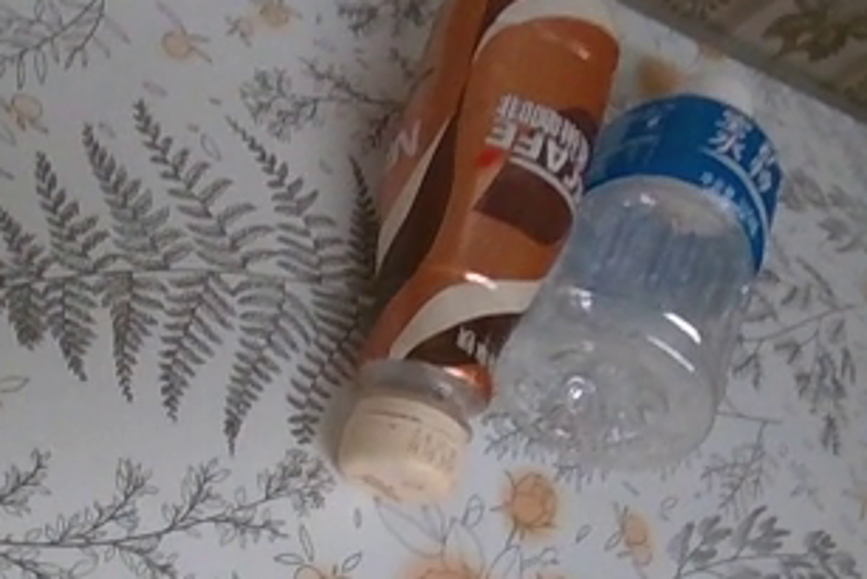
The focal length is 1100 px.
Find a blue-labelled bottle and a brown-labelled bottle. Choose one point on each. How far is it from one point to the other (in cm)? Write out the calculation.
Blue-labelled bottle: at (659, 266), depth ≈ 31.9 cm
Brown-labelled bottle: at (489, 165), depth ≈ 29.6 cm
Offset across the image ≈ 5.9 cm
Depth offset = 31.9 − 29.6 = 2.3 cm
Total distance = √(offset across the image² + depth offset²) = √(5.9² + 2.3²) = 6.3 cm
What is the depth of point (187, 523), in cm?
27.4
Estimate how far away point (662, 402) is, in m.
0.312
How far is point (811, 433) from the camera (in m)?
0.433
